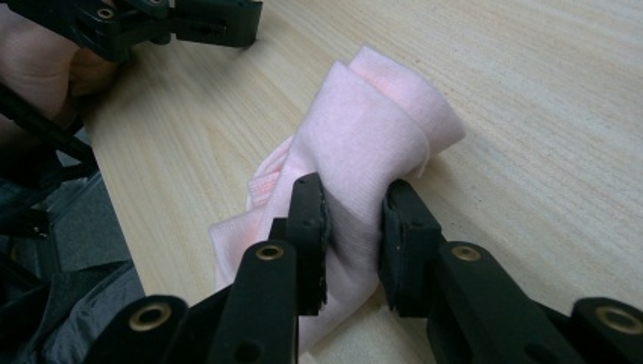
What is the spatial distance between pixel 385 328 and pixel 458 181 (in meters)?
0.053

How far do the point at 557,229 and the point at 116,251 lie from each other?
45.28 inches

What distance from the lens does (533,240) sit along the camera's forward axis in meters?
0.096

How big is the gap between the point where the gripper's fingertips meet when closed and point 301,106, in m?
0.056

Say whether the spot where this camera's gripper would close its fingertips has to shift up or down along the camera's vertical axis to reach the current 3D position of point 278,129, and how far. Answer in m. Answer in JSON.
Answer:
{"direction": "up", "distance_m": 0.030}

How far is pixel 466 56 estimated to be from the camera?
0.409 ft

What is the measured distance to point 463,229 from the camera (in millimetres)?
104

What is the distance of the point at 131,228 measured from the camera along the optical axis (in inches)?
6.42

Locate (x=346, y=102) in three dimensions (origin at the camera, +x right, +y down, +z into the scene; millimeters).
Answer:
(6, -20, 84)

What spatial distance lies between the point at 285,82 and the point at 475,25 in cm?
8.3

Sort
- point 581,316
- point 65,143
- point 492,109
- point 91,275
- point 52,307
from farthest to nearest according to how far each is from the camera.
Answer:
1. point 91,275
2. point 52,307
3. point 65,143
4. point 492,109
5. point 581,316

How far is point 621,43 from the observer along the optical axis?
0.105m

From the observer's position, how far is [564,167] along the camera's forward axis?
0.326ft

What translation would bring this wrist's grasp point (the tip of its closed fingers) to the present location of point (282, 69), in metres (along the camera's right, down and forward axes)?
(-0.027, -0.061, 0.048)

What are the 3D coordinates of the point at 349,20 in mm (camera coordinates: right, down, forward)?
(13, -76, 155)

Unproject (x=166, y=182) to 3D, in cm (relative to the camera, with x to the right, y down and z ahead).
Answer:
(-7.7, 0.1, 16.4)

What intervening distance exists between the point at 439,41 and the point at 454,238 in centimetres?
7.9

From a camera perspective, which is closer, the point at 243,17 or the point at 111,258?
the point at 243,17

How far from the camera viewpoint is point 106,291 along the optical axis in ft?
0.764

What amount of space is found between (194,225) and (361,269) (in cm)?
9.0

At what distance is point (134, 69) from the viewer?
21.3 cm

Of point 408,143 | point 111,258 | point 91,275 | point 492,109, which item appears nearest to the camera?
point 408,143

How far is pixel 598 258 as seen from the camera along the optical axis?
89 millimetres

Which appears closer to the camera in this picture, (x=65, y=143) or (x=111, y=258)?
(x=65, y=143)

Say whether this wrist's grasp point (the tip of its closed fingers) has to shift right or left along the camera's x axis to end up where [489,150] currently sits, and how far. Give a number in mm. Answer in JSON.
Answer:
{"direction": "right", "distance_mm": 47}

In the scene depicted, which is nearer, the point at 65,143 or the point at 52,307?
the point at 65,143

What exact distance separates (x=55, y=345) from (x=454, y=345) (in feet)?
0.898
